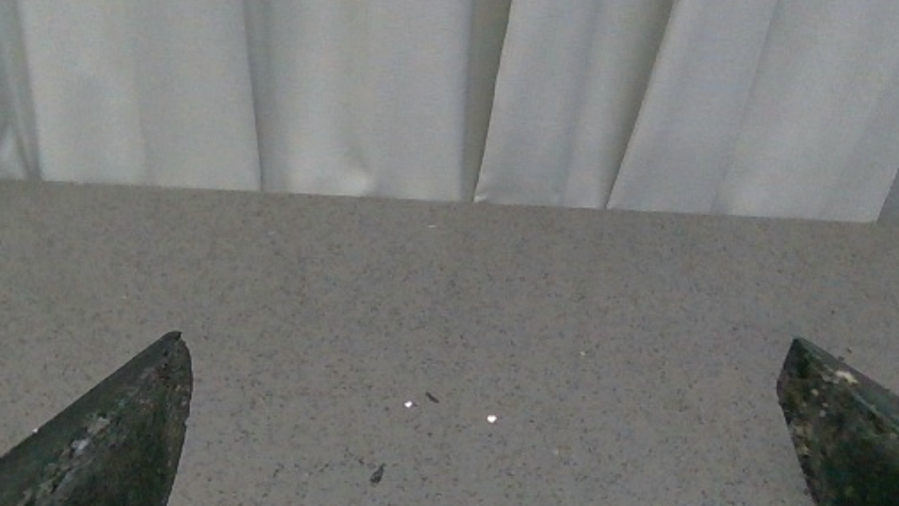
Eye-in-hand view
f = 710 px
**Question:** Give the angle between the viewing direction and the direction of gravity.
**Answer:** 55 degrees

